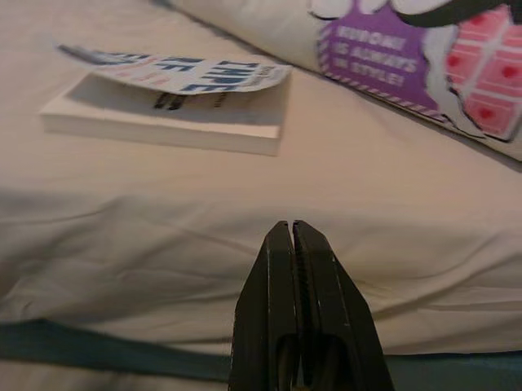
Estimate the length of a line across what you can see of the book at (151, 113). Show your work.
True size ≈ 19.2 cm
Edge pixels: (40, 112), (284, 116)
Size in the image = sqrt((284 - 40)^2 + (116 - 112)^2) = 244 px
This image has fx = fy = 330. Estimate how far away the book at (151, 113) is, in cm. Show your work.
Distance = focal length * true size / size in the image = 330 * 19.2 / 244 = 26.0 cm
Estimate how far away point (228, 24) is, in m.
0.39
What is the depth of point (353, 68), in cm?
30.7
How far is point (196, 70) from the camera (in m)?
0.30
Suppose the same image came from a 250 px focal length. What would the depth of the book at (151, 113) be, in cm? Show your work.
Distance = focal length * true size / size in the image = 250 * 19.2 / 244 = 19.7 cm
